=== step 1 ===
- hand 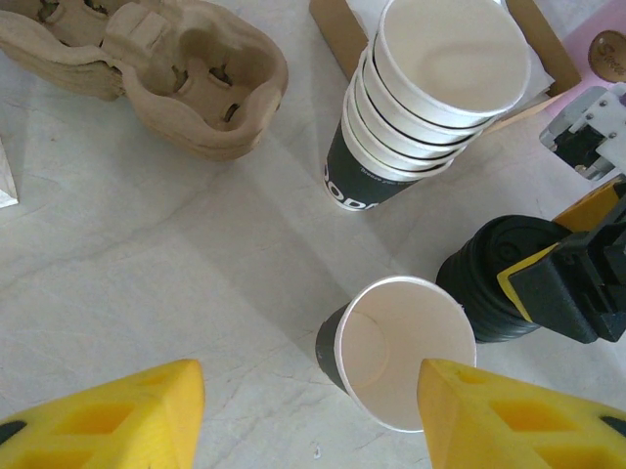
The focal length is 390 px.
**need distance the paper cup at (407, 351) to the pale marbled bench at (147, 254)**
22.1 cm

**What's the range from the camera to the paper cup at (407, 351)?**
29.7 cm

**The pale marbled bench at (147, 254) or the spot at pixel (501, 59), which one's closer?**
the spot at pixel (501, 59)

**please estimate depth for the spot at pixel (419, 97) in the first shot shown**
19.1 cm

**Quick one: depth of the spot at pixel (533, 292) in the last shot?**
23.5 cm

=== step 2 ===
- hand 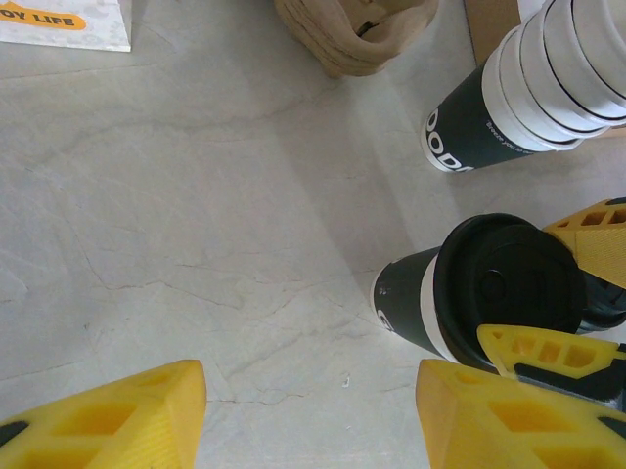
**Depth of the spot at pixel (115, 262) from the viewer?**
26.9 cm

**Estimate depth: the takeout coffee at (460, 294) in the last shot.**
20.0 cm

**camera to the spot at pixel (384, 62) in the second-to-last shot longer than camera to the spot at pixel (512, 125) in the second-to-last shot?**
no

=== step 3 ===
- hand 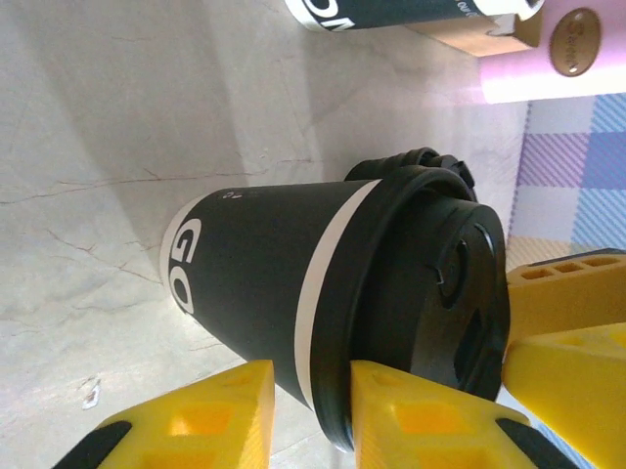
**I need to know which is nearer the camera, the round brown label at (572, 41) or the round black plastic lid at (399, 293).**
the round black plastic lid

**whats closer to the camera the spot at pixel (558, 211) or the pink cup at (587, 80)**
the pink cup at (587, 80)

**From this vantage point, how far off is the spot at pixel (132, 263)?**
15.8 cm

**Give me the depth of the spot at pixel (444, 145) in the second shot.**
31.9 cm

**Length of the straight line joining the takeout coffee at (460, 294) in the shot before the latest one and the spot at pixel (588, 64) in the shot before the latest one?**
13.5 cm

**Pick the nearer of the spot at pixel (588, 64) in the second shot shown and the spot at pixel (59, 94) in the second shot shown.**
the spot at pixel (588, 64) in the second shot shown

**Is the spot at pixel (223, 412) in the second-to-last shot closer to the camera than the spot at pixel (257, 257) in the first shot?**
yes

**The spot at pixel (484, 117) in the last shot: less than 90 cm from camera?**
yes

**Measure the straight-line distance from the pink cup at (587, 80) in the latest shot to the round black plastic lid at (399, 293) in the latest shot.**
39.7 cm

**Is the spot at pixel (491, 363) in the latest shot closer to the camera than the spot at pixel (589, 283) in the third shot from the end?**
yes

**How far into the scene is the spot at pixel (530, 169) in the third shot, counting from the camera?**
65.1 cm

